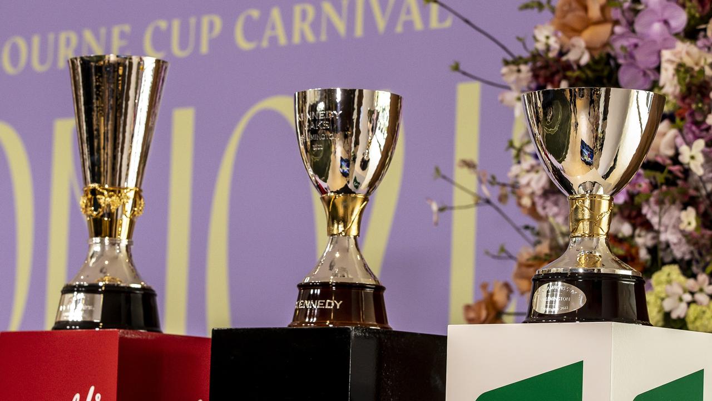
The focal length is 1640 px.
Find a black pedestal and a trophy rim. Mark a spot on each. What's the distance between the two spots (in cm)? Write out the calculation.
Black pedestal: at (325, 365), depth ≈ 209.7 cm
Trophy rim: at (593, 88), depth ≈ 208.2 cm
Gap in the image plane ≈ 49.2 cm
Depth gap = 209.7 - 208.2 = 1.5 cm
Straight-line distance = sqrt(gap in the image plane^2 + depth gap^2) = sqrt(49.2^2 + 1.5^2) = 49.2 cm
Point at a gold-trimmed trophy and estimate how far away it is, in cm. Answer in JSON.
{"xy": [112, 189], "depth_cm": 253.5}
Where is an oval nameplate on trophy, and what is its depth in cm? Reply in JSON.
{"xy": [557, 298], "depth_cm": 207.1}
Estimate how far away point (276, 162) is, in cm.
362.2
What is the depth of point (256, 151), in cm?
366.9
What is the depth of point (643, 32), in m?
2.57
